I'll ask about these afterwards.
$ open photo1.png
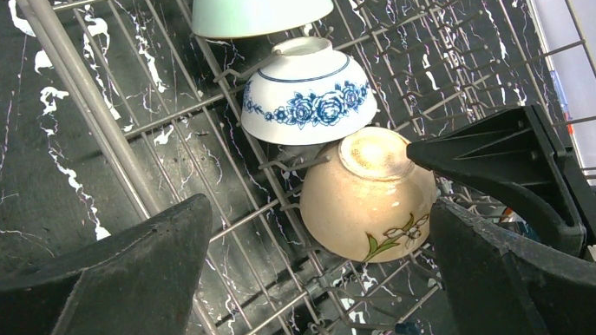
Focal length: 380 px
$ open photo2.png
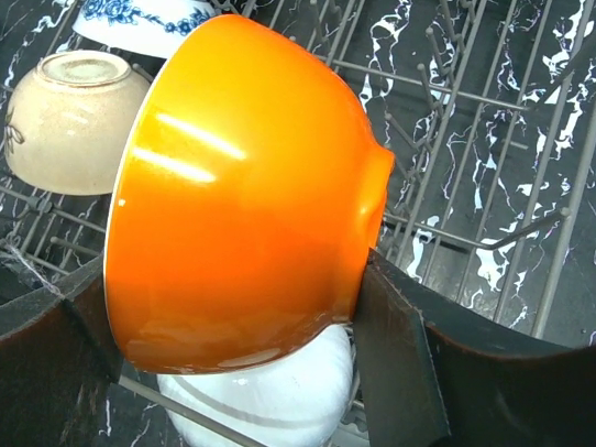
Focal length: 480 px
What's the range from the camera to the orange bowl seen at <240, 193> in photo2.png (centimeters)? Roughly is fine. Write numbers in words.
eleven centimetres
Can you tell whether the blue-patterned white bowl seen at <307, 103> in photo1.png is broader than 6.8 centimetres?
yep
